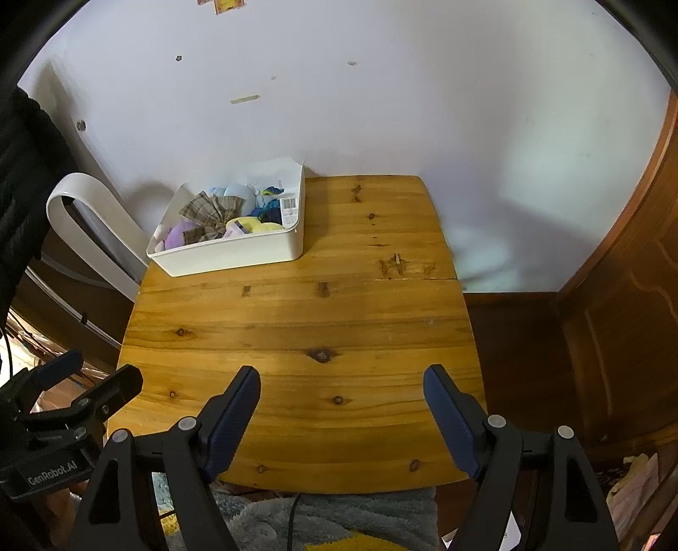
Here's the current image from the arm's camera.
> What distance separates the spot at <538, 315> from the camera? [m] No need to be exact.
1.07 meters
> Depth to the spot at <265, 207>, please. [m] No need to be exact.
0.51 meters
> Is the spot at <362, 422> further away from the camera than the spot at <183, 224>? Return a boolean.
false
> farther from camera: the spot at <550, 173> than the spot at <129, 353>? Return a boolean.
true
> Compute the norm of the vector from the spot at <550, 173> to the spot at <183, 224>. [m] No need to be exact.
0.94 meters
